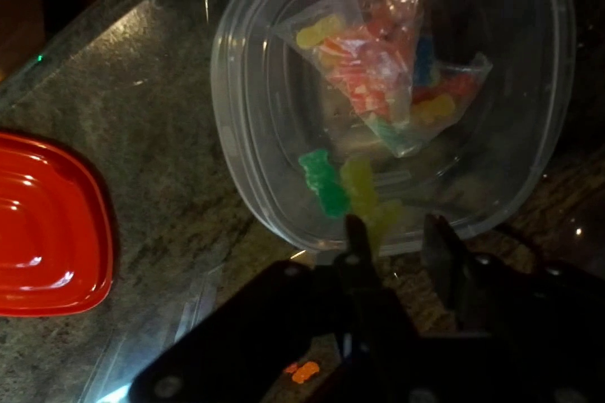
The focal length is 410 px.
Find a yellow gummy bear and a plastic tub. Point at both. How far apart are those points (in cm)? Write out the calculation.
Yellow gummy bear: at (329, 26), depth ≈ 21.4 cm
Plastic tub: at (469, 178), depth ≈ 31.0 cm
Offset across the image ≈ 13.1 cm
Depth offset = 31.0 - 21.4 = 9.6 cm
Total distance = sqrt(offset across the image^2 + depth offset^2) = sqrt(13.1^2 + 9.6^2) = 16.2 cm
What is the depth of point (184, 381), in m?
0.080
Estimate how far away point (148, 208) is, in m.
0.307
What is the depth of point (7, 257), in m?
0.308
